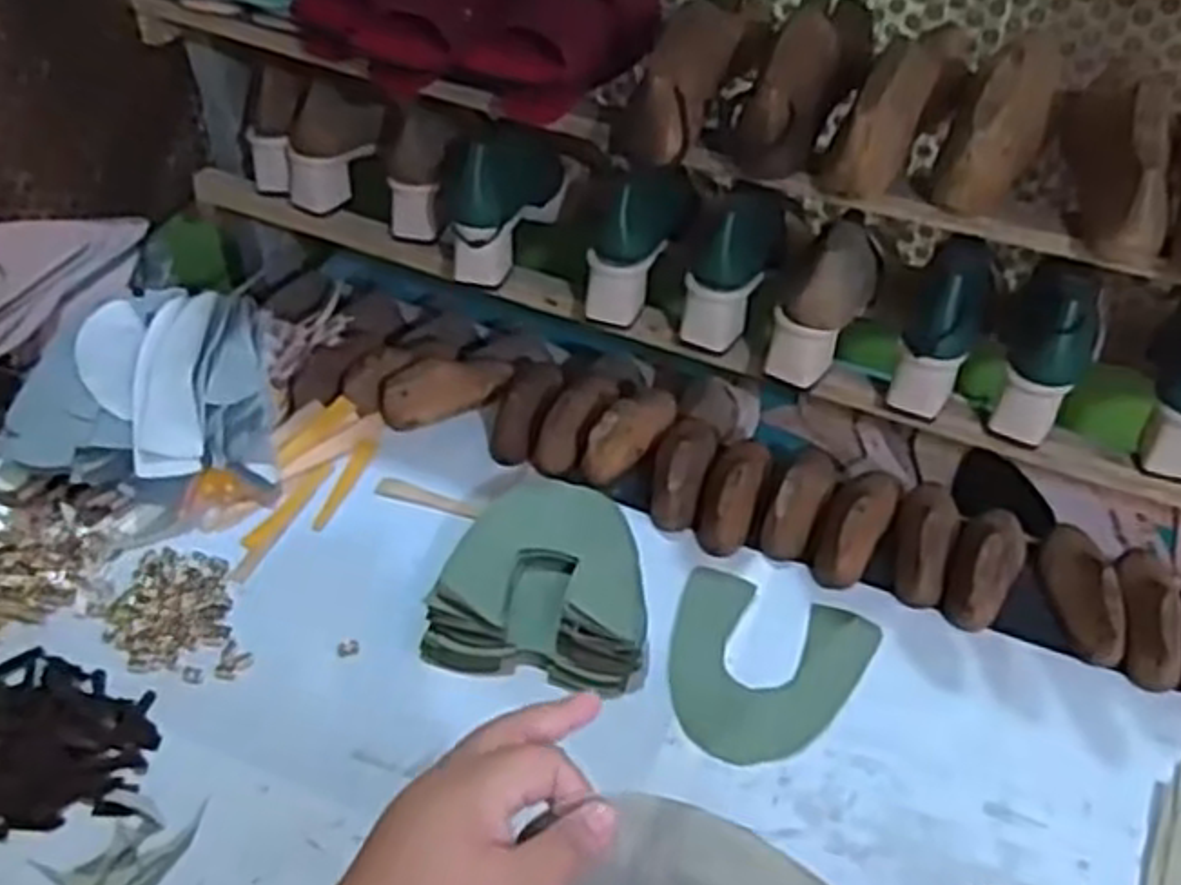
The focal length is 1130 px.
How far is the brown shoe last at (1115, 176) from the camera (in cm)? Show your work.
Edges: (1118, 62), (1111, 260)
Physical span ≈ 14.5 cm
Span in the image = √((1118 - 1111)² + (260 - 62)²) = 198 px
Distance = focal length · physical span / span in the image = 1130 · 14.5 / 198 = 82.8 cm
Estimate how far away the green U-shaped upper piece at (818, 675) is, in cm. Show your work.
Edges: (675, 615), (863, 675)
Physical span ≈ 15.6 cm
Span in the image = √((863 - 675)² + (675 - 615)²) = 197 px
Distance = focal length · physical span / span in the image = 1130 · 15.6 / 197 = 89.5 cm
